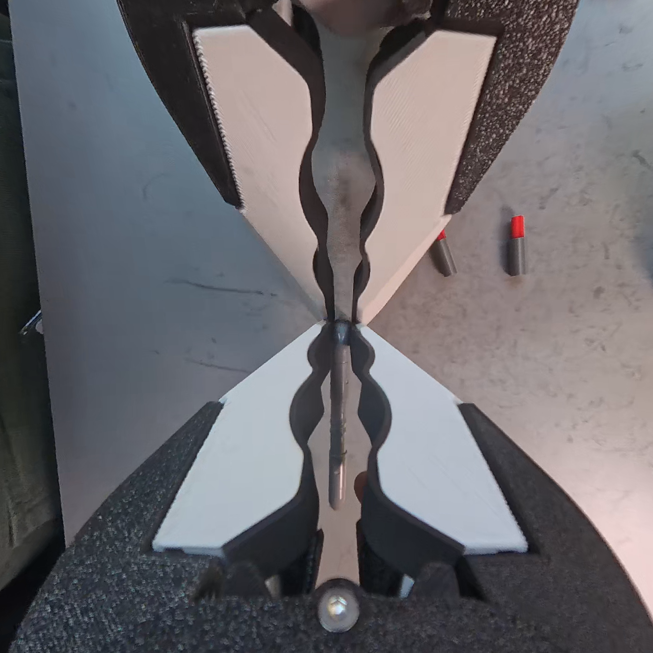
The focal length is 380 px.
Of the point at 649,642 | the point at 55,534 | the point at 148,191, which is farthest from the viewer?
the point at 55,534

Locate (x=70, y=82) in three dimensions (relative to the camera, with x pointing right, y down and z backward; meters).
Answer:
(-0.107, -0.101, -0.177)

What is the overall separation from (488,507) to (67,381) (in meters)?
0.201

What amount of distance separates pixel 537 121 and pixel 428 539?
173 mm

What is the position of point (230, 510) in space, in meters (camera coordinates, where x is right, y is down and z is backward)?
(-0.017, 0.034, -0.066)

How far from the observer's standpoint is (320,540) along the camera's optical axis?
0.187m

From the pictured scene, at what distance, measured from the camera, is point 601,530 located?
0.176 meters

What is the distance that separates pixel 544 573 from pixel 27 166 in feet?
0.767

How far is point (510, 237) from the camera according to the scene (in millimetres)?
168

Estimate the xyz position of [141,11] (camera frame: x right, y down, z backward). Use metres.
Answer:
(-0.037, -0.063, -0.087)

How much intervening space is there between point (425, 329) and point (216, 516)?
0.432 ft

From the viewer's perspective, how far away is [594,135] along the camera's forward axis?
0.531ft

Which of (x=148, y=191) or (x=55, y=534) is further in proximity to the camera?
(x=55, y=534)

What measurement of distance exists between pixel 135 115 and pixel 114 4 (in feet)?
0.133

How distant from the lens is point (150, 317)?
18.4 centimetres

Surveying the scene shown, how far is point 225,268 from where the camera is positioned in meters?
0.179

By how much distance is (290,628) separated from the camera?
4.6 centimetres

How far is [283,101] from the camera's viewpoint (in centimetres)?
9.5

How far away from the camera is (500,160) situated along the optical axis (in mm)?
166

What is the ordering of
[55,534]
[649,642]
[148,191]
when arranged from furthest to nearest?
[55,534], [148,191], [649,642]
